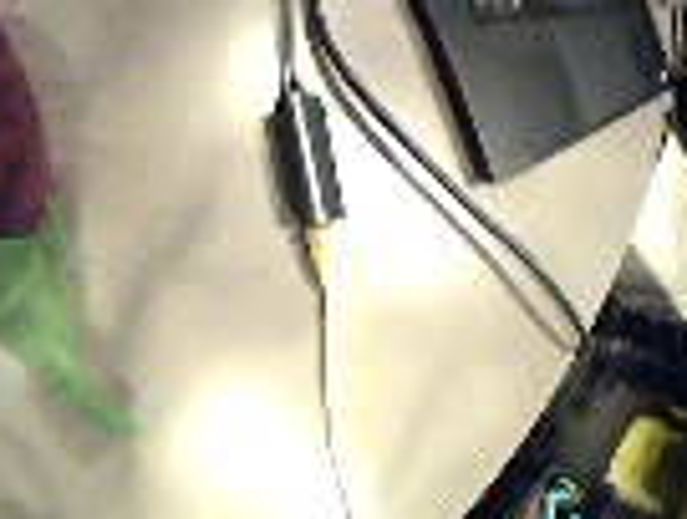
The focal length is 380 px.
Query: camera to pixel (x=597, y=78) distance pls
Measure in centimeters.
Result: 26.4 cm
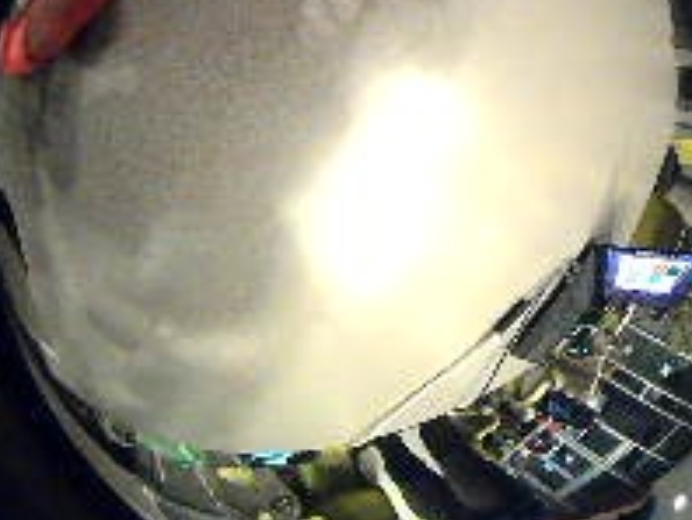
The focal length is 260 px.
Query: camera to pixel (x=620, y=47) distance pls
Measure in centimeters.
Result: 12.2 cm
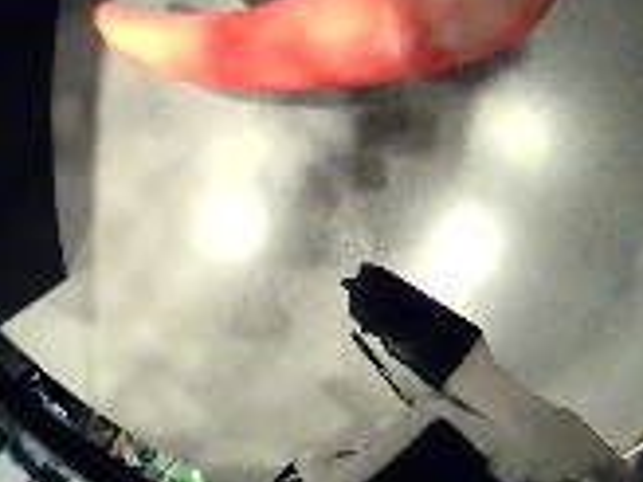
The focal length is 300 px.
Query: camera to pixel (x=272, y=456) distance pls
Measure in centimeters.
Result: 19.9 cm
